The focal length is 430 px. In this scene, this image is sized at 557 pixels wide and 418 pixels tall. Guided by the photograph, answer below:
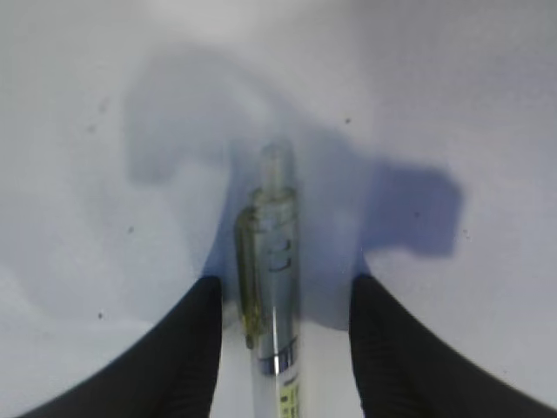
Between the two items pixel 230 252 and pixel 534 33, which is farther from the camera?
pixel 230 252

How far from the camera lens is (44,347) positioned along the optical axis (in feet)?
0.41

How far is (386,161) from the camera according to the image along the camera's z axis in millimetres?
103

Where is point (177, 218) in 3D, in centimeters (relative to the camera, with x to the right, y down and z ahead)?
(-2.6, 0.6, 10.9)

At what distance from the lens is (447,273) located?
11.4 cm

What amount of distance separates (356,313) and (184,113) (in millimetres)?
64

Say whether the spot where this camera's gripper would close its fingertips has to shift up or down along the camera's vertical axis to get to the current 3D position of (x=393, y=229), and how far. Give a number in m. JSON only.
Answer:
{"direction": "up", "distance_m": 0.023}

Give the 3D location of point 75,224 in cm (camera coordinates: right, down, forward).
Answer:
(-5.2, 0.8, 11.1)

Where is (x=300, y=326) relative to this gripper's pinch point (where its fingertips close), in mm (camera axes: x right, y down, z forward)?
(4, 5, 1)

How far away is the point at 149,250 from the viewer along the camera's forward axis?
0.371 feet

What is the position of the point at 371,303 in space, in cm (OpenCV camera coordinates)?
(2.1, 2.5, 9.8)

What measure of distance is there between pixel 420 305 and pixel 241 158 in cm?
6.4

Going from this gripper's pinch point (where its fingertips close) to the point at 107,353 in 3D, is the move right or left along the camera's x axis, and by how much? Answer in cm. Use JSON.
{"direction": "left", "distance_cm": 5.2}

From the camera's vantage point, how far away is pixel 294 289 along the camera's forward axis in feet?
0.37

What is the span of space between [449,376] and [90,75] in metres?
0.09

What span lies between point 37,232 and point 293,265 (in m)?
0.07

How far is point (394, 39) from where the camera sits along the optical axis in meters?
0.09

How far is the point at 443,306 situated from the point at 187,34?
3.76 inches

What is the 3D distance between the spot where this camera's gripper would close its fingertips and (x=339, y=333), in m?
0.02

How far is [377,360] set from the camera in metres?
0.09

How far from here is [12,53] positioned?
95 mm

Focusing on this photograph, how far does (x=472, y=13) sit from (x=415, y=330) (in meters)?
0.07

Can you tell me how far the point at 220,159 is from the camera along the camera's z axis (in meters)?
0.10
